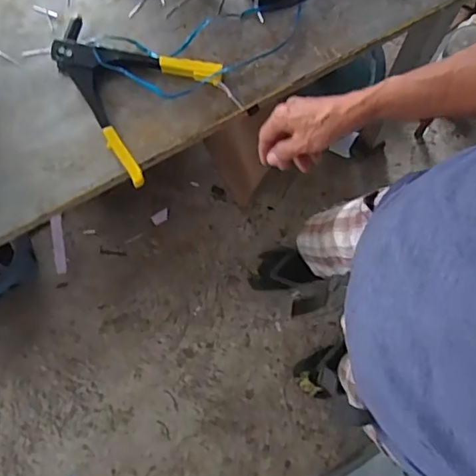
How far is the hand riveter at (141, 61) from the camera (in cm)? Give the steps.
Edge pixels: (78, 16), (138, 188)
Actual span ~ 24.6 cm
Span in pixels = sqrt((138 - 78)**2 + (188 - 16)**2) = 182 px
Focal length ~ 530 px
Depth = focal length * actual span / span in pixels = 530 * 24.6 / 182 = 71.6 cm
